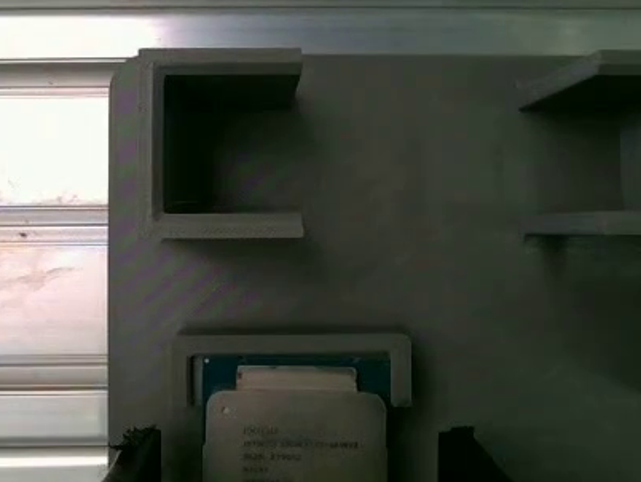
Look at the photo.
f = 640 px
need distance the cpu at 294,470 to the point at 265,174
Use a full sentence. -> In the real scene, the cpu at 294,470 and the point at 265,174 are separated by 7.2 cm, point to point.
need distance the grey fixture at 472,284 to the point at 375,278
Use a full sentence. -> In the real scene, the grey fixture at 472,284 and the point at 375,278 are separated by 2.6 cm, point to point.
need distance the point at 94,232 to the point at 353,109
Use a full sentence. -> In the real scene, the point at 94,232 and the point at 353,109 are separated by 7.6 cm, point to point.
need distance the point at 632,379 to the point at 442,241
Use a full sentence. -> In the real scene, the point at 632,379 and the point at 442,241 are separated by 6.2 cm, point to point.
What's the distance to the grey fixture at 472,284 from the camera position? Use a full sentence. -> In this image, the depth of the grey fixture at 472,284 is roughly 17.1 cm.
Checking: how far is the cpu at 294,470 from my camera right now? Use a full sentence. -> The image puts the cpu at 294,470 at a depth of 15.1 cm.
